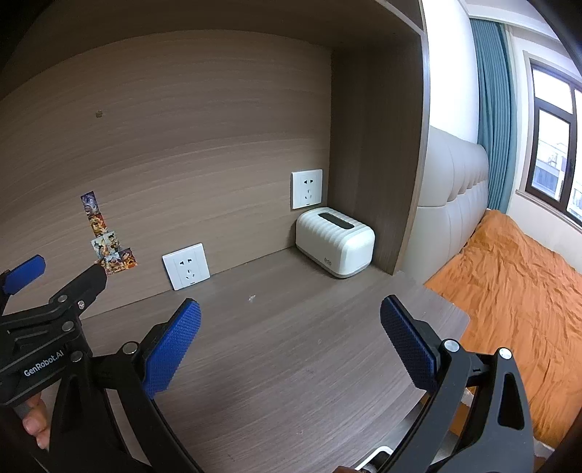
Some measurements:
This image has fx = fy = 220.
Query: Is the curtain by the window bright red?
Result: No, the curtain by the window is teal.
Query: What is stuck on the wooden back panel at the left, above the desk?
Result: Some small colourful stickers
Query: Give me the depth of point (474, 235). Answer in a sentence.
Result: Point (474, 235) appears at a camera distance of 43.0 inches.
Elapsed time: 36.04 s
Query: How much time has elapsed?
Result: 36.04 s
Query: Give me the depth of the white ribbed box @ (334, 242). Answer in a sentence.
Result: Relative to the camera, the white ribbed box @ (334, 242) sits at a depth of 16.8 inches.
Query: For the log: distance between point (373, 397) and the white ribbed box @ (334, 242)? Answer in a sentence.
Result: The direct distance between point (373, 397) and the white ribbed box @ (334, 242) works out to 11.3 inches.
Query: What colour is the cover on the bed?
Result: The bed cover is orange.
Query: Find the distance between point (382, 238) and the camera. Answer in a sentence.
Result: In camera coordinates, point (382, 238) has a depth of 17.9 inches.
